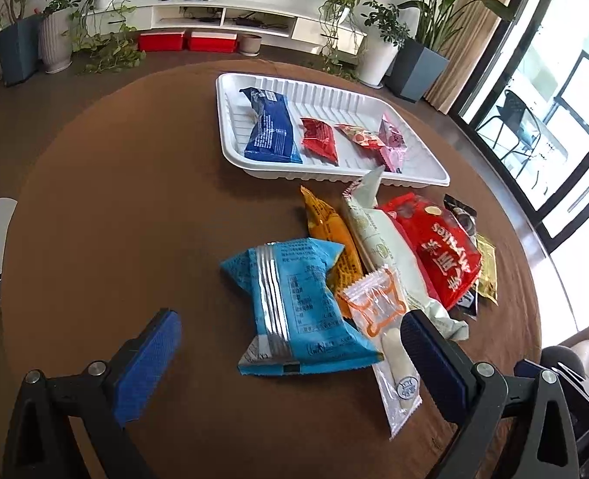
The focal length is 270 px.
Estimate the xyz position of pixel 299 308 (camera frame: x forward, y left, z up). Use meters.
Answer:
(0.135, -0.002, -0.035)

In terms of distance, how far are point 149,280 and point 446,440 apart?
0.26 meters

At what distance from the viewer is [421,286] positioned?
17.8 cm

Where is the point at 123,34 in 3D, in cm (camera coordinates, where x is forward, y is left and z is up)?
(111.6, 114.8, 137.6)

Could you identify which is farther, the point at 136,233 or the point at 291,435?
the point at 136,233

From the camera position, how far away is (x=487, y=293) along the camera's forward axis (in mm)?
232

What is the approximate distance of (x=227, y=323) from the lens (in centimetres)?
16.2

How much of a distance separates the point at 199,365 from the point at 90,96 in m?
1.58

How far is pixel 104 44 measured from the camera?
1104 millimetres

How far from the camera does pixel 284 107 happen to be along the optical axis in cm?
27.5

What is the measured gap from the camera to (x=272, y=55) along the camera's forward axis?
169.2cm

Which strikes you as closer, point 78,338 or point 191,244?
point 78,338

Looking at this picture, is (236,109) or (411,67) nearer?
(236,109)

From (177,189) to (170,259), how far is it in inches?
2.65

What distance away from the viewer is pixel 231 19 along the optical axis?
1.41m

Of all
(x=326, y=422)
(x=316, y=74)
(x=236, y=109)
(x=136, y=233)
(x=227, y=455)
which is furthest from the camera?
(x=316, y=74)

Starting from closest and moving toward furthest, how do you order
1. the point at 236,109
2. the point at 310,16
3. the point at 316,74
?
the point at 236,109 < the point at 316,74 < the point at 310,16

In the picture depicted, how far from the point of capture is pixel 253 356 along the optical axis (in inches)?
5.61

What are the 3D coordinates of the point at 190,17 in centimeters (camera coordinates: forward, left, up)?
(136.3, 76.9, 164.3)

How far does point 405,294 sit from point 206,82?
14.73 inches

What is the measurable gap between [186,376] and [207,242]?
97 mm

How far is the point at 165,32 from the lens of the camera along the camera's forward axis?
1293mm

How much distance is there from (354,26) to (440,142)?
174.4 cm
